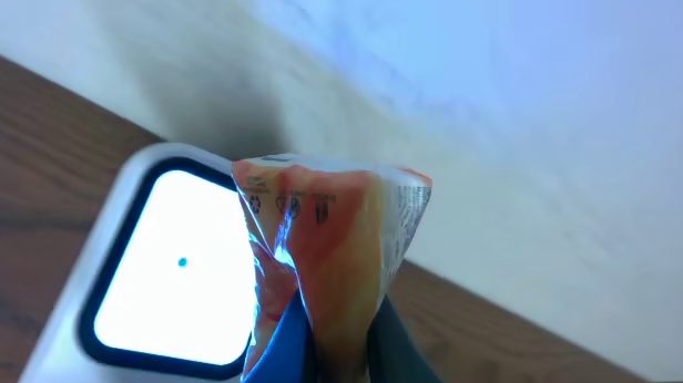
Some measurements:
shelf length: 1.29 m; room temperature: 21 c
please estimate depth for the spot at pixel (x=377, y=229)
Answer in centimetres. Number only.
7.1
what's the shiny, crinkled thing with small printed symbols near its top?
it's a plastic packet or wrapper.
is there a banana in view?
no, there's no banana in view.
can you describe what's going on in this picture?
a gripper with dark fingers is holding a crinkly orange and red plastic packet. next to it is a pale, rounded device with a bright white panel in a dark border. behind them there's a brown wood-look surface and a blurry whitish area.
How much distance separates the camera from the spot at pixel (x=10, y=260), in centimetres? Number only.
17.9
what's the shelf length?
1.29 m
the depth at the spot at pixel (x=61, y=217), in centimetres? Number only.
20.0
I want to know how far the orange crinkly plastic packet near (x=328, y=251) is from the camera. Answer in centimetres. Number only.
7.1
